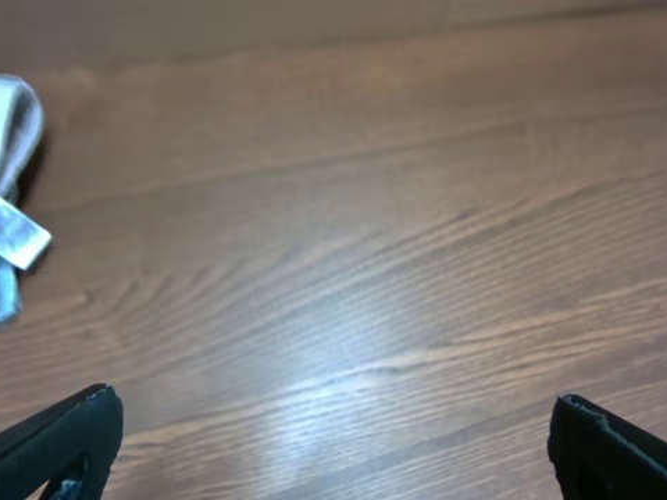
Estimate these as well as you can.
* **gripper approach distance the white tag at (14, 236):** 0.248 meters
* **the white tag at (14, 236) offset left or right of the jaws:** left by 0.254 meters
